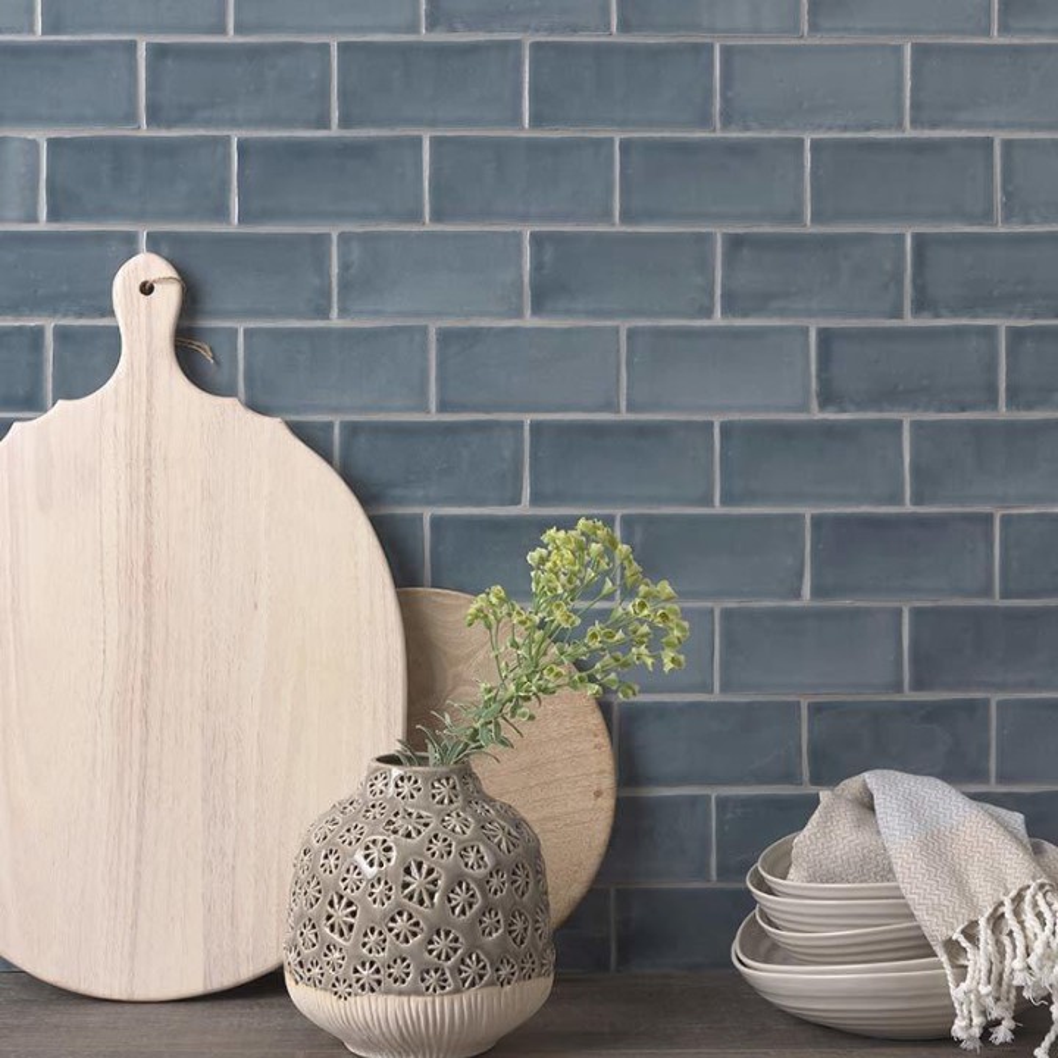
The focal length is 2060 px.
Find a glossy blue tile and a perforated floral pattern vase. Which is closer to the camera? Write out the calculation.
Glossy blue tile: pixel (250, 272), depth ≈ 163.8 cm
Perforated floral pattern vase: pixel (420, 917), depth ≈ 138.5 cm
Comparison: 138.5 < 163.8
Closer to the camera: perforated floral pattern vase
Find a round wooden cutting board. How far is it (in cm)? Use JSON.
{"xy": [535, 761], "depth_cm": 161.6}
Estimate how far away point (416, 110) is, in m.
1.637
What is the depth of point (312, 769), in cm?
158.2
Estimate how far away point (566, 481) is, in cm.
164.2
